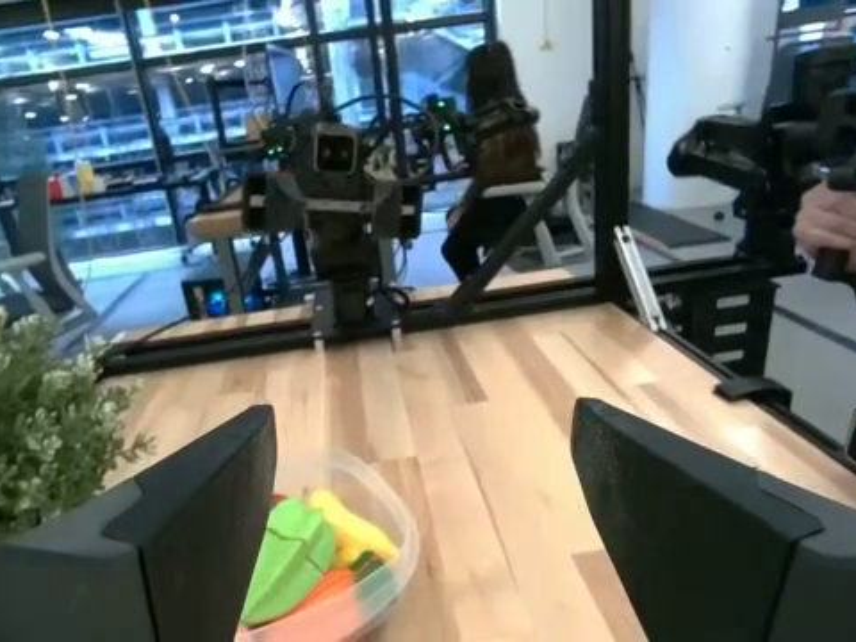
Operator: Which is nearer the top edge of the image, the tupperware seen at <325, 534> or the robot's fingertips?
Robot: The robot's fingertips
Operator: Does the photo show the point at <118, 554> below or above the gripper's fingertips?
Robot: Below
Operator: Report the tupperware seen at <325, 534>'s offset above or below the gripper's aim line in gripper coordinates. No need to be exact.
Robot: 19 cm down
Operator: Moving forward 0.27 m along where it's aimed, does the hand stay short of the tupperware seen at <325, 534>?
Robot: Nope
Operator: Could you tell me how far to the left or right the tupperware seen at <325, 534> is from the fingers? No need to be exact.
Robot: 4 cm left
